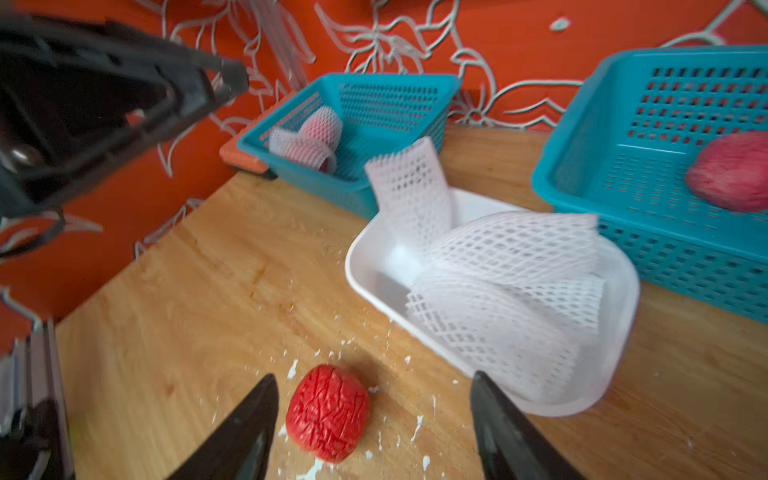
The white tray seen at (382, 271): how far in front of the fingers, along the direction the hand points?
0.235 meters
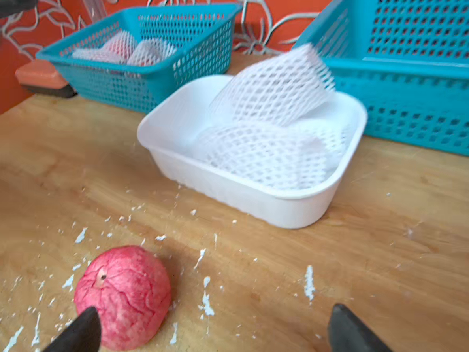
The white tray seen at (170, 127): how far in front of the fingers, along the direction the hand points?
0.310 meters
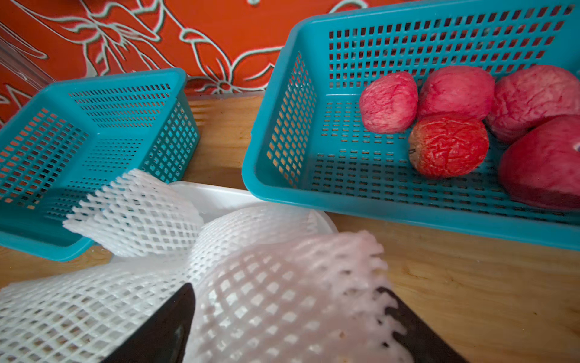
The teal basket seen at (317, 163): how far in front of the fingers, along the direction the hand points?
0.210 meters
